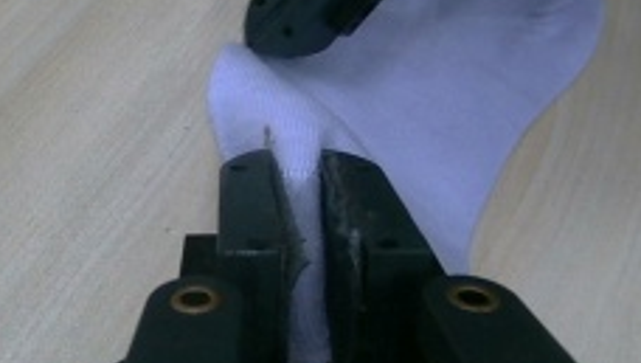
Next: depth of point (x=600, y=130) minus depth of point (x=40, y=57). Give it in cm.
Roughly 3.6 cm.
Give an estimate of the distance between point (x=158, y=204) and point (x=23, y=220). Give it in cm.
It comes to 3.6 cm.
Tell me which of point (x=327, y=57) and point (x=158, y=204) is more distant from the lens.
I think point (x=327, y=57).
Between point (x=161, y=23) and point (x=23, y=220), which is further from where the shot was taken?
That would be point (x=161, y=23).
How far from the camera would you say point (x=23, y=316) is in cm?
Close to 14.5 cm.
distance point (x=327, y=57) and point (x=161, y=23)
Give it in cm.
I get 5.3 cm.
